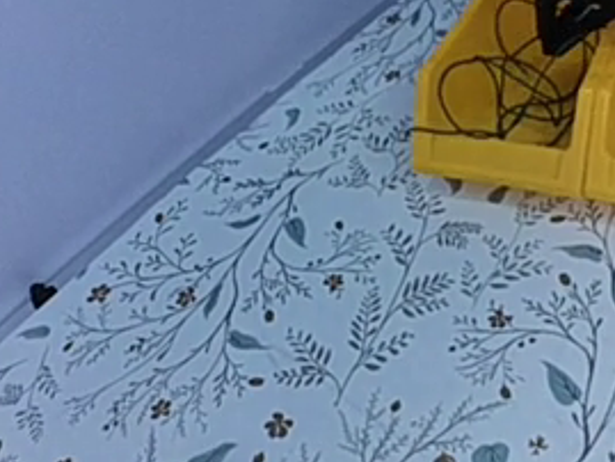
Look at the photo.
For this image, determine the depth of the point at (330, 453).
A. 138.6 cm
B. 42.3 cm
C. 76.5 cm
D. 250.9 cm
B.
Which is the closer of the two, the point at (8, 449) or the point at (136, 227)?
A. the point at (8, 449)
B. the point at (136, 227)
A.
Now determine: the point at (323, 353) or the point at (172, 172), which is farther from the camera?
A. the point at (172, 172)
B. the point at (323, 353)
A.
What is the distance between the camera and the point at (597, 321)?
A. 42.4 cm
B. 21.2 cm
A.
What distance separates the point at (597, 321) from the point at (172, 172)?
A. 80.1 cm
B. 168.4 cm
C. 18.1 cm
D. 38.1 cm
D.
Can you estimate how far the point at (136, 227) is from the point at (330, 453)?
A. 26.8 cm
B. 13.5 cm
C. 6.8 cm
A.
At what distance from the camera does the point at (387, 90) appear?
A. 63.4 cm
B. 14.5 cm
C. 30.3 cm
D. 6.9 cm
A.
